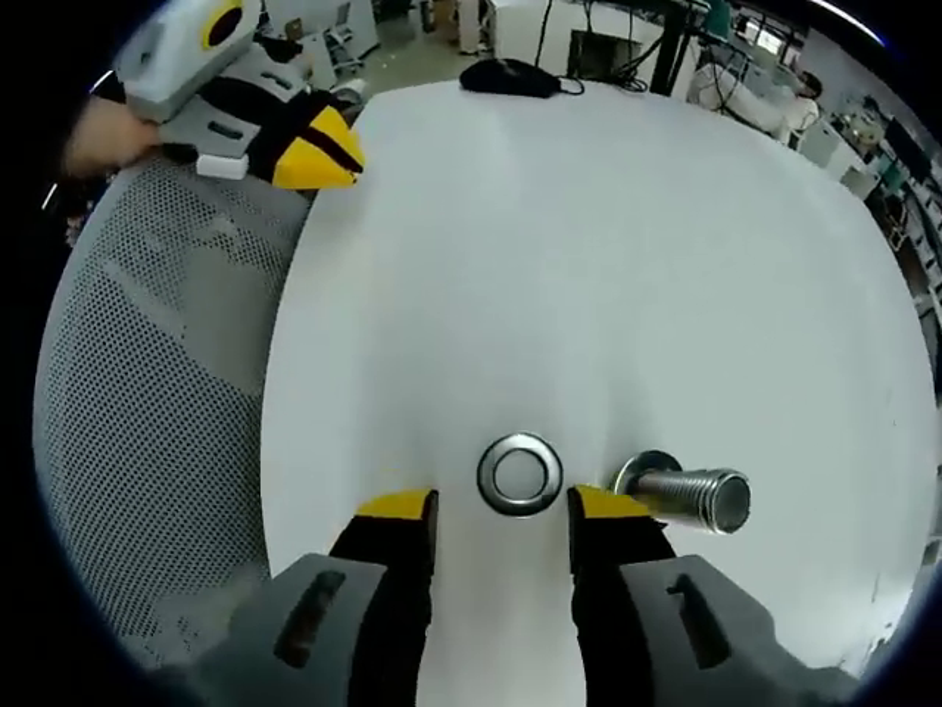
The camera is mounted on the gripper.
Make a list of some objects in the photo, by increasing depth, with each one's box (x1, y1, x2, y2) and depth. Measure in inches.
silver metal bolt: [611, 451, 751, 535], 2.3 in
silver metal ring: [477, 432, 562, 517], 5.0 in

